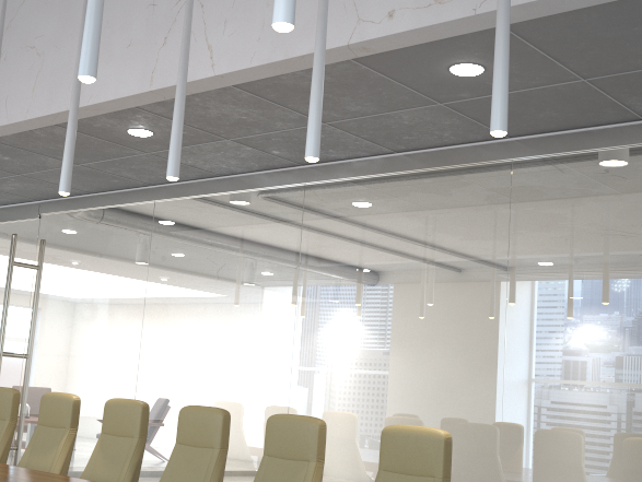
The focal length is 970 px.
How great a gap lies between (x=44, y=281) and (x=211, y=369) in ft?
9.66

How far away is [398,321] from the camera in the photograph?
7.59 meters

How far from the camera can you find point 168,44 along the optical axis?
21.4 ft

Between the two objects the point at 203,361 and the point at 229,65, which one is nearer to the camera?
the point at 229,65

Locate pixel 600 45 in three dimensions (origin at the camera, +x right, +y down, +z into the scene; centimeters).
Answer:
(151, -106, 529)

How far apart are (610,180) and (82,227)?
5923 millimetres

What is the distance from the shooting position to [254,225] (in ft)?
28.8

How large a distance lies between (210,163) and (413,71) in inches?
124

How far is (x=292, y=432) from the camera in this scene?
5.76m

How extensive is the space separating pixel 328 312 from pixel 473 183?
164 cm

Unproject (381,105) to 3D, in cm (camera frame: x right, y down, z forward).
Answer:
(41, -92, 660)

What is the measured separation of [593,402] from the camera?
649cm

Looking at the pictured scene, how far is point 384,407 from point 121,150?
3141 mm

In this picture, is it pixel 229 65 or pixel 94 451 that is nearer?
pixel 229 65

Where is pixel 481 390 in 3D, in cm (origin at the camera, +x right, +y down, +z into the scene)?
(115, 107, 703)

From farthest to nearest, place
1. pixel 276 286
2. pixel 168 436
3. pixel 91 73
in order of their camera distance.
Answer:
pixel 168 436, pixel 276 286, pixel 91 73

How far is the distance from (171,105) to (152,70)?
389 millimetres

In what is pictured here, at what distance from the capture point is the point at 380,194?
7.92 metres

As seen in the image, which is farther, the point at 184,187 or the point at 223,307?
the point at 184,187

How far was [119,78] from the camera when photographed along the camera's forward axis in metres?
6.82

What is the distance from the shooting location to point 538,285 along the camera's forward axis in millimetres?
6882

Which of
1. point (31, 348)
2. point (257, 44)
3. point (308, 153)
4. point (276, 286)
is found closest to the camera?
point (308, 153)

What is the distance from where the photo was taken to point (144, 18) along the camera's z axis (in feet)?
22.1
